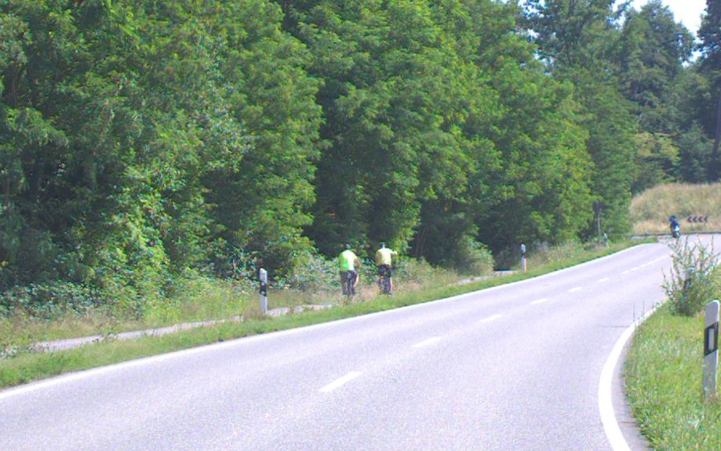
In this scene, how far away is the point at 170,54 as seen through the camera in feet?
190

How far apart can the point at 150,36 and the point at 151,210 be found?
25.3 feet

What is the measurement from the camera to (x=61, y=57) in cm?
5674

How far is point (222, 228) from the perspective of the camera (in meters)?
71.0

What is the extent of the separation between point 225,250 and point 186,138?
14204 millimetres

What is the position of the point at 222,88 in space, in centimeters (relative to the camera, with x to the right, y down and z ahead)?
(-350, -343, 7012)

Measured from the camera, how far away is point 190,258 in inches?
2732

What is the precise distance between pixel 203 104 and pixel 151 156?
2.60 m

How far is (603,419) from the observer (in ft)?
79.0

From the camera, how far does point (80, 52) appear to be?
182 ft

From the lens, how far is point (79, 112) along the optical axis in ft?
204

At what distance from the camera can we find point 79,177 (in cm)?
6104

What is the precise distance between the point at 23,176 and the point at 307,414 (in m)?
33.7

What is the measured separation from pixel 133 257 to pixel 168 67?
5.44 meters

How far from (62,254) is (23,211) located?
164 centimetres

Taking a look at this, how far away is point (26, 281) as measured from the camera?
56684 millimetres

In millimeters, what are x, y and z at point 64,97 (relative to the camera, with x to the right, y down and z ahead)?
(-6206, -2663, 58205)

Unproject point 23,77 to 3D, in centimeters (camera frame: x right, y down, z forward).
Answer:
(-655, -286, 5403)
